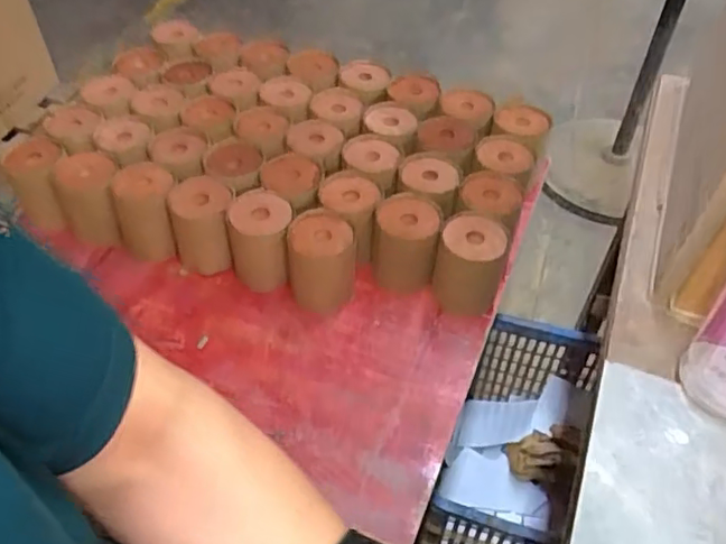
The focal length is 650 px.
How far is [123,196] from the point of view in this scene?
0.86 m

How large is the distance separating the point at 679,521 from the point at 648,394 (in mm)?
95

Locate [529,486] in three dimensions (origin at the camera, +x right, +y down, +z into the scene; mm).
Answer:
(279, 359, 1110)

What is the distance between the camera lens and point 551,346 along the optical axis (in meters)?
1.09

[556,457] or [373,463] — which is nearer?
[373,463]

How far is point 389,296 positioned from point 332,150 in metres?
0.22

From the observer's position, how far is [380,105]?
975 millimetres

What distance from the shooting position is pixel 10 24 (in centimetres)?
148.6

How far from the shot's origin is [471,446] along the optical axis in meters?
1.16

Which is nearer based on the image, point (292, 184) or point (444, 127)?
point (292, 184)

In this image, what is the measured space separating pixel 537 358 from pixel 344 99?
1.754 feet

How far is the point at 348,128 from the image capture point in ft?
3.13

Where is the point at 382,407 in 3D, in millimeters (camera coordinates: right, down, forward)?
(23, 160, 770)

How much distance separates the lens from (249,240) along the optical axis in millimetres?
803

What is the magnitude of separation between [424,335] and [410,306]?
4.7 cm

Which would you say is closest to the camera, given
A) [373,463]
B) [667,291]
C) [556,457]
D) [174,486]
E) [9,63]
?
[174,486]

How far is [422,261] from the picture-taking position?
0.83 metres

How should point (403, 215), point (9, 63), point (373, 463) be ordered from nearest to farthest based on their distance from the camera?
1. point (373, 463)
2. point (403, 215)
3. point (9, 63)

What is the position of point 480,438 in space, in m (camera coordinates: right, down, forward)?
(0.207, 0.294, 1.168)

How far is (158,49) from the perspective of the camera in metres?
1.06

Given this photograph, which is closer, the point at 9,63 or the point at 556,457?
the point at 556,457

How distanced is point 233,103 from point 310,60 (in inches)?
6.70

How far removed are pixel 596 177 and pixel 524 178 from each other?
0.88 metres
